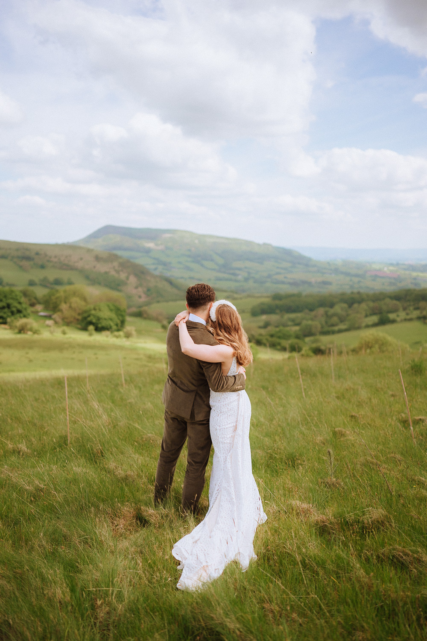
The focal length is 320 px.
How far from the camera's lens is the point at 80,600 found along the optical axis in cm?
236

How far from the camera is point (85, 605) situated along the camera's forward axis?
230 cm

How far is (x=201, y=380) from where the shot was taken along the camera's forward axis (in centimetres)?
341

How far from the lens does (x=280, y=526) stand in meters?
3.09

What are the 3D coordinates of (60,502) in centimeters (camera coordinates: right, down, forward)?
(-180, 214, 374)

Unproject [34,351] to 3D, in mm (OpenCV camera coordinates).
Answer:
(-15525, 2646, 27562)

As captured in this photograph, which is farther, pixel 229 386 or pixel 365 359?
pixel 365 359

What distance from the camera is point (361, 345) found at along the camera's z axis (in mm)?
27422

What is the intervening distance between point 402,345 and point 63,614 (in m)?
26.7

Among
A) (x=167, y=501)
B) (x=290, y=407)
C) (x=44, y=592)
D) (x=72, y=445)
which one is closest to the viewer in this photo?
(x=44, y=592)

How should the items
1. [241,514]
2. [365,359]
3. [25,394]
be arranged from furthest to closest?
[365,359] → [25,394] → [241,514]

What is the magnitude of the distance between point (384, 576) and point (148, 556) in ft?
6.24

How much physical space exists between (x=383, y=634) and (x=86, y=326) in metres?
58.7

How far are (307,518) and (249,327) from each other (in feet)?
250

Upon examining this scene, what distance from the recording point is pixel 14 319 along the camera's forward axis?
137 ft

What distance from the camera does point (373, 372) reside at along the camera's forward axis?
10.3m

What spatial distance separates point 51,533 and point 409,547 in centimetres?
337

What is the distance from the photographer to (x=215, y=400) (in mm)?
3305

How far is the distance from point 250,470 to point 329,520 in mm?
894

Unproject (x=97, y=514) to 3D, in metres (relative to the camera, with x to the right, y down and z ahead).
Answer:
(-1.27, 2.14, 3.51)

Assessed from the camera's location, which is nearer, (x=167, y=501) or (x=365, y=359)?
(x=167, y=501)

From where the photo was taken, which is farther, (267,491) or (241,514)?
(267,491)

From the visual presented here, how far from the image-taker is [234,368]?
3227 mm
